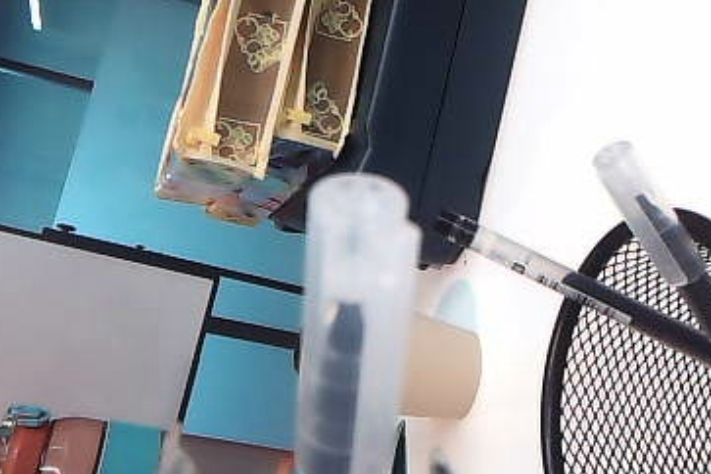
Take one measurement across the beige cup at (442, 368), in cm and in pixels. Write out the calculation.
Physical size ≈ 5.3 cm
Opposite edges: (436, 415), (449, 324)
Size in the image = sqrt((449 - 436)^2 + (415 - 324)^2) = 92 px
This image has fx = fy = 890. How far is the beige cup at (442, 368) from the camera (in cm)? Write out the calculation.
Depth = focal length * physical size / size in the image = 890 * 5.3 / 92 = 51.3 cm
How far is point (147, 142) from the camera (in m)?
3.148
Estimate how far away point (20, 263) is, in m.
2.564
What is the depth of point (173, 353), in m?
2.580
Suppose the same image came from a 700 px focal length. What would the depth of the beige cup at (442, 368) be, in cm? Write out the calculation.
Depth = focal length * physical size / size in the image = 700 * 5.3 / 92 = 40.3 cm
